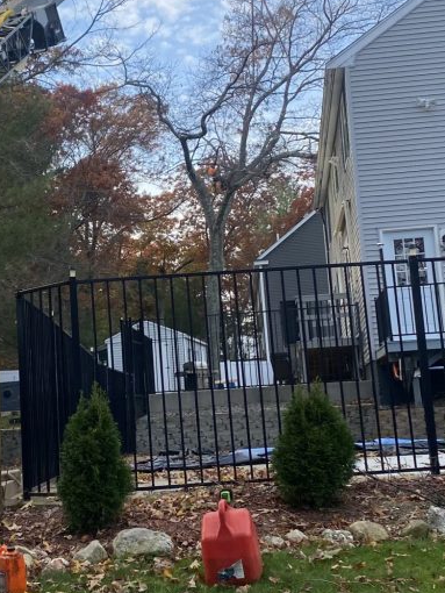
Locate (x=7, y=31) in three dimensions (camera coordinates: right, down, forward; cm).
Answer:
(-327, -404, 1489)

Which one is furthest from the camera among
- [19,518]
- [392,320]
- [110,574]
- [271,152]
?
[271,152]

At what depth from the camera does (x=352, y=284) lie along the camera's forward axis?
65.8 ft

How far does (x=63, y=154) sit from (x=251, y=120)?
723 cm

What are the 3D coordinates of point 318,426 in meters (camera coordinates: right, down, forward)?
(0.68, 0.92, 7.33)

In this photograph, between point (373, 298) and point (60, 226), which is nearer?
point (373, 298)

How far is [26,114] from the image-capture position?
74.2 ft

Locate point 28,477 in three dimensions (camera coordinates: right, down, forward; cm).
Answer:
(-162, 150, 833)

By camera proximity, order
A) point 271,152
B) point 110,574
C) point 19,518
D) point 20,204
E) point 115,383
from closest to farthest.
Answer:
point 110,574, point 19,518, point 115,383, point 20,204, point 271,152

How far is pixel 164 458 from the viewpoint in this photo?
9.59 meters

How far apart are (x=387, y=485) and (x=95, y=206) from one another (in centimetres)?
2878

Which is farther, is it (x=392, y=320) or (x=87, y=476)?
(x=392, y=320)

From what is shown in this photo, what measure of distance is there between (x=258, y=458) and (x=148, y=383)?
162 centimetres

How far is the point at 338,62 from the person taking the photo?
19.2 m

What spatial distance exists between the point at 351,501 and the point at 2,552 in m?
2.85

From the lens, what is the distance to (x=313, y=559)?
606 centimetres

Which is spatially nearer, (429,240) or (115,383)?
(115,383)

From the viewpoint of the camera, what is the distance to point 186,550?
6.35 meters

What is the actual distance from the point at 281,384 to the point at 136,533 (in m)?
6.66

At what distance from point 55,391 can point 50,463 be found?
609 mm

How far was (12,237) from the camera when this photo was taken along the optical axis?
21614 millimetres

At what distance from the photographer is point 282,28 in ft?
95.9

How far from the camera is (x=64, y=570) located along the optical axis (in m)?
6.05
